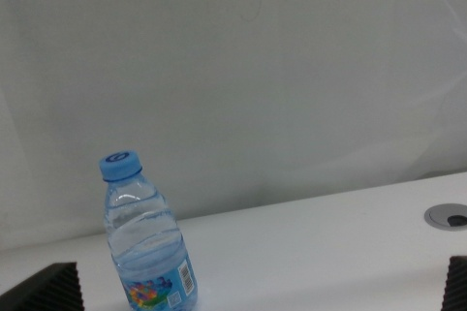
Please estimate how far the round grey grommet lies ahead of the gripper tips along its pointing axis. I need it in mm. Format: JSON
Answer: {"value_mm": 346}
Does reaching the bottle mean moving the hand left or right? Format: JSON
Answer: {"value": "left"}
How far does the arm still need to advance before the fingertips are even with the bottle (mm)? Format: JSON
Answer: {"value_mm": 228}
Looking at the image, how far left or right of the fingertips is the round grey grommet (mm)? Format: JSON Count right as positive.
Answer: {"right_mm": 222}
